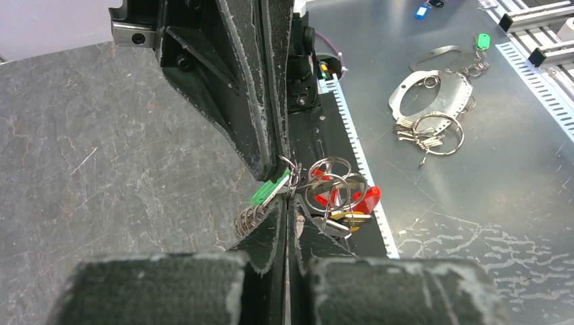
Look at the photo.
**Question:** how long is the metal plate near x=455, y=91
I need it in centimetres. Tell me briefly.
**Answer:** 14.5 centimetres or so.

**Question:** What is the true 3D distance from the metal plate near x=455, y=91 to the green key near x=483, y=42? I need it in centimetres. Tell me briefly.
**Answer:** ~16.7 centimetres

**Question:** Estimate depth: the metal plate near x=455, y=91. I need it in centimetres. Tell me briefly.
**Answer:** I'd say 53.8 centimetres.

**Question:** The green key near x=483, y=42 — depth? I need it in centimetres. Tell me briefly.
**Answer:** That's 60.4 centimetres.

